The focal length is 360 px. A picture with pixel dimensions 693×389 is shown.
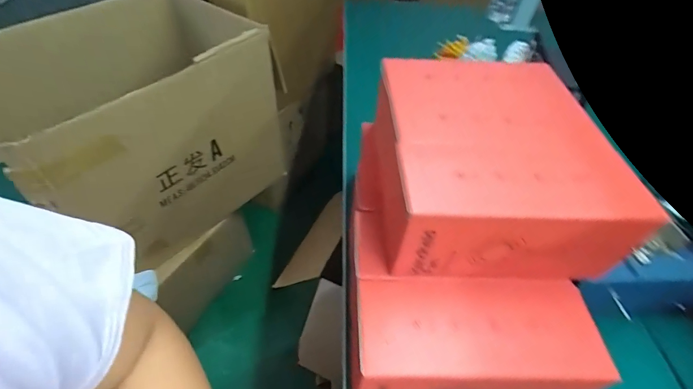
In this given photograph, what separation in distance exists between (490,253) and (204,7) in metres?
0.76

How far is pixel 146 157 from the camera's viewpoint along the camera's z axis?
2.082 feet

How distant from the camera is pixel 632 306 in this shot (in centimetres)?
36.0

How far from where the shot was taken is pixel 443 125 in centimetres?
30.6

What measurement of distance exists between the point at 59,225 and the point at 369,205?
0.24 meters

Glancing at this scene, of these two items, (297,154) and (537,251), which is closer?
(537,251)

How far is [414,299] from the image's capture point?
0.915 ft

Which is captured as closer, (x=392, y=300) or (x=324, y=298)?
(x=392, y=300)

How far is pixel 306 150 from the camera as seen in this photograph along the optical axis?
1.45 metres

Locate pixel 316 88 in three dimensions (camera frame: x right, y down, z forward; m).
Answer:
(-0.101, -0.361, 1.227)

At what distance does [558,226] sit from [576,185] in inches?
1.56

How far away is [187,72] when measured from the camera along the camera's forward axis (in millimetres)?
607

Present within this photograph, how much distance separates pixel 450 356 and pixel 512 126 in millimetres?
195

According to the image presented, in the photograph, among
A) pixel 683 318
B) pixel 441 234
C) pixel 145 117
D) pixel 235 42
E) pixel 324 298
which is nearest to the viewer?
pixel 441 234

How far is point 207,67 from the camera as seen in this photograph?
66.1cm

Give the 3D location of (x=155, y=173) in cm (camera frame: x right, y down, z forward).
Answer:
(-36.0, -3.9, 67.6)

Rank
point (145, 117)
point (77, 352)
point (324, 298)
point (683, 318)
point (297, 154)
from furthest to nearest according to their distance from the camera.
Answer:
point (297, 154) > point (324, 298) > point (145, 117) > point (683, 318) > point (77, 352)

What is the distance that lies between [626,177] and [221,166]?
73.1 centimetres

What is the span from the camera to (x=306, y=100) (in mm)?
1273

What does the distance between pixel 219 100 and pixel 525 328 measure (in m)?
0.64

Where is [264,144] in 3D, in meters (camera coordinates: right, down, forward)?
(-0.193, -0.118, 0.851)

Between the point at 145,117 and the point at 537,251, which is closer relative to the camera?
the point at 537,251

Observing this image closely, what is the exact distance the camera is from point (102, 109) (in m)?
0.54
